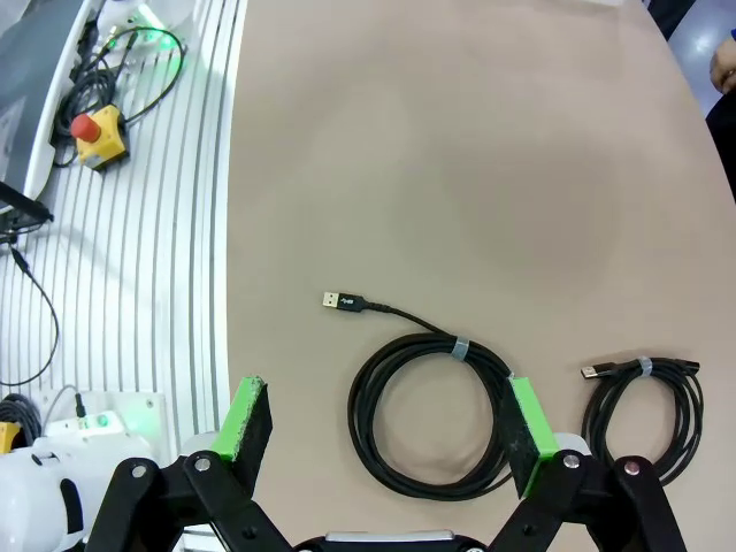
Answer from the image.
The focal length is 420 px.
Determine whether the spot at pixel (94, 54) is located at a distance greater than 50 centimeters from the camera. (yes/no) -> yes
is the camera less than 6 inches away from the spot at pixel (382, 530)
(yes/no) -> no
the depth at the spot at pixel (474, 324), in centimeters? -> Maybe 35.4 centimeters.
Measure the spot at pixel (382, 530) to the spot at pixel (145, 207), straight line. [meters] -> They're about 0.533 meters apart.
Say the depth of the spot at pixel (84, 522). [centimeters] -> Estimated at 30.7 centimeters.
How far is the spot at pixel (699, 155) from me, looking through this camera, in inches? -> Around 15.1 inches.
